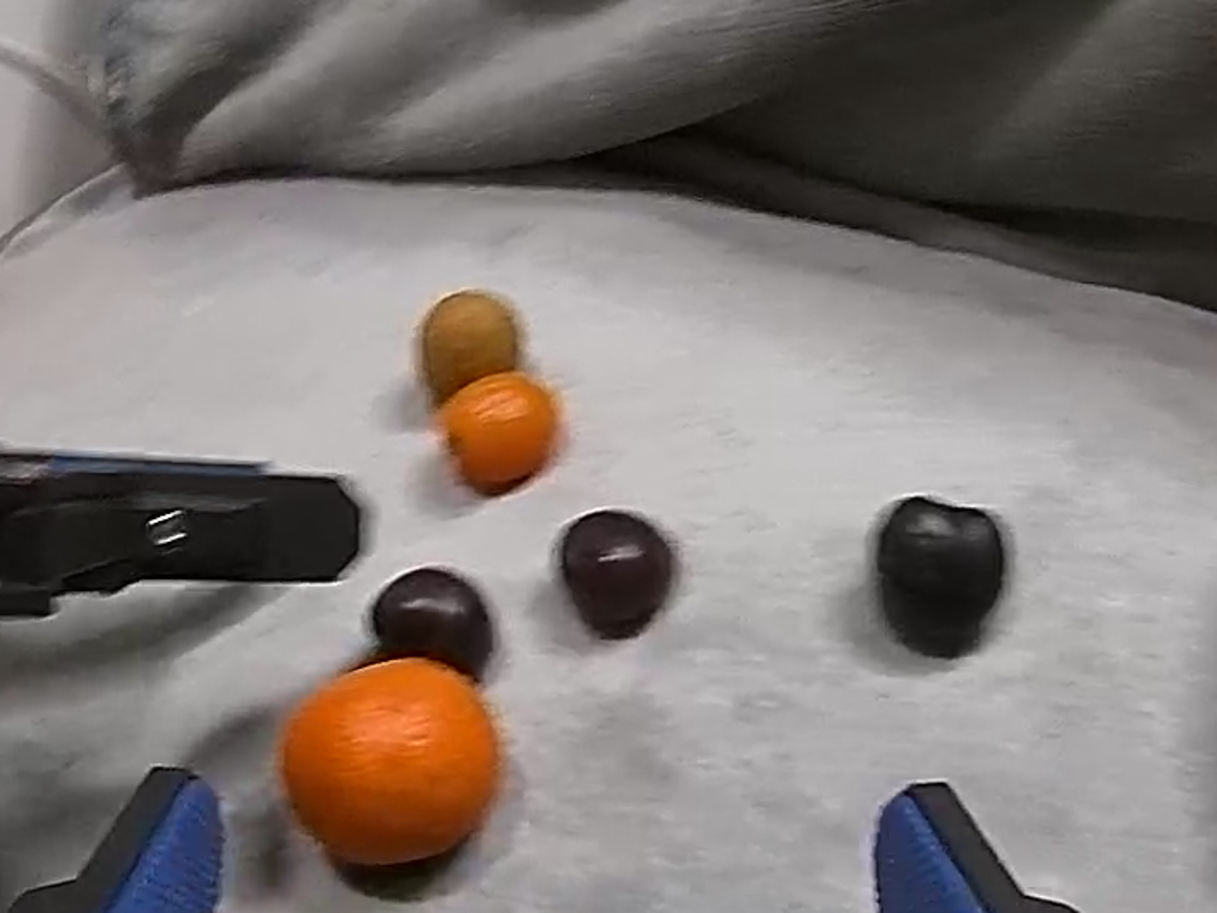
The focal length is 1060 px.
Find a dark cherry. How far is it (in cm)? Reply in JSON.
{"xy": [611, 557], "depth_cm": 20.3}
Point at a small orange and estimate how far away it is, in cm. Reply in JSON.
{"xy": [391, 760], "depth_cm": 16.4}
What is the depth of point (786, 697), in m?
0.189
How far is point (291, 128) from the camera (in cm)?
36.9
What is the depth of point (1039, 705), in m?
0.176
